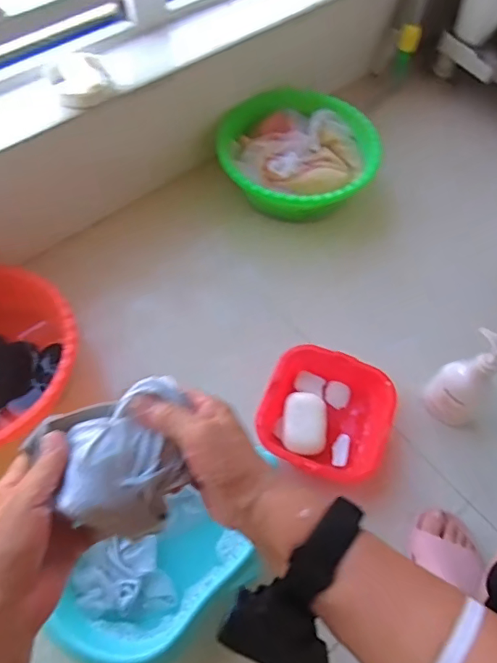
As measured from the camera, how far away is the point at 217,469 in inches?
12.75

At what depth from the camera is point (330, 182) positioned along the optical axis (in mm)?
892

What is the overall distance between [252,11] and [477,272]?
2.266ft

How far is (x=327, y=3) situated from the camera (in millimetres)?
959

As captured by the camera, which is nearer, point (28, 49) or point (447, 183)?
point (28, 49)

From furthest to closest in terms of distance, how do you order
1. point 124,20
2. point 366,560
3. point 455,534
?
1. point 124,20
2. point 455,534
3. point 366,560

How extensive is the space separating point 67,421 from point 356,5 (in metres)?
1.031

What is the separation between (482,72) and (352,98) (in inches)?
11.77

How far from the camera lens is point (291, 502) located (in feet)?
1.038

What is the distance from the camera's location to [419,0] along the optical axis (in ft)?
3.413

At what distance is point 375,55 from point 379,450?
0.960m

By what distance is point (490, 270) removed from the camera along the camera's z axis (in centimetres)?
99.0

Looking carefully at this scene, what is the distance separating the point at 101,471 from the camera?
332 mm

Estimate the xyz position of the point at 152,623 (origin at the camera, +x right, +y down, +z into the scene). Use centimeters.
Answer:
(-11.8, 35.7, 59.3)

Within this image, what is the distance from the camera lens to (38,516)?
0.309 metres

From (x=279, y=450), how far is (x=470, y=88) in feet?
3.377

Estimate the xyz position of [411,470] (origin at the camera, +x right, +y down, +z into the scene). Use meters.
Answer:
(0.250, 0.212, 0.742)

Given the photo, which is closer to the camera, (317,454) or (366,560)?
(366,560)

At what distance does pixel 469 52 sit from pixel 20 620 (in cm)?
132.7

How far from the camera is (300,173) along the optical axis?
91.9 centimetres

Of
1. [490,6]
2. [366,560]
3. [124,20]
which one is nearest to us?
[366,560]

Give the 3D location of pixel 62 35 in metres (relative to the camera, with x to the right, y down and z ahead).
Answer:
(-0.320, -0.509, 0.835)

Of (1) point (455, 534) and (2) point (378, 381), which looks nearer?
(1) point (455, 534)
